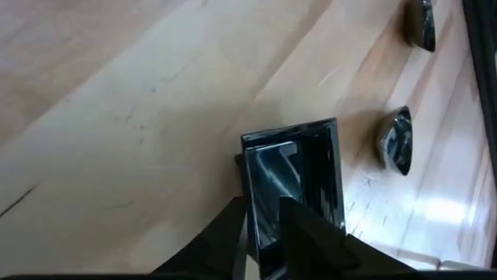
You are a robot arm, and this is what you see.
Is the square plate at [302, 177] located at the right of the gripper, in this picture?
(A) No (B) Yes
Answer: (B) Yes
how much up/down does the arm need to go, in the gripper frame, to face the square plate at [302, 177] straight on
Report lengths in cm.
Answer: Up 0.4 cm
How much more forward travel do the fingers need to be level with the square plate at [302, 177]?
(A) 2.6 cm (B) 1.4 cm
Answer: (A) 2.6 cm
